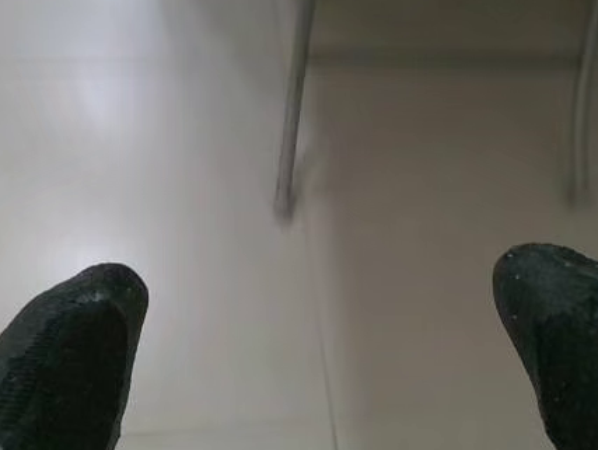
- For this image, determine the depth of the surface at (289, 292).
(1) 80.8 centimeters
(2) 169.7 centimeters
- 1
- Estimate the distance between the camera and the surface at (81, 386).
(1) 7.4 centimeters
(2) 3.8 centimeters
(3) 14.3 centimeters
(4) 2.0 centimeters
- 1
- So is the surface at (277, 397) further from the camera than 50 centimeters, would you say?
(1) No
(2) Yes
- 2
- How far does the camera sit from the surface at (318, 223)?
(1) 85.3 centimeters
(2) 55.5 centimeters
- 1
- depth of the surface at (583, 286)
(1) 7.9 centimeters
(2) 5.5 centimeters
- 1
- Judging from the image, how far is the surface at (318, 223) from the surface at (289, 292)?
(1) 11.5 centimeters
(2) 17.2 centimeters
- 1
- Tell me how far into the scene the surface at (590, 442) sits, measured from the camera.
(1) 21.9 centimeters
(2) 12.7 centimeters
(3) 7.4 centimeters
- 3
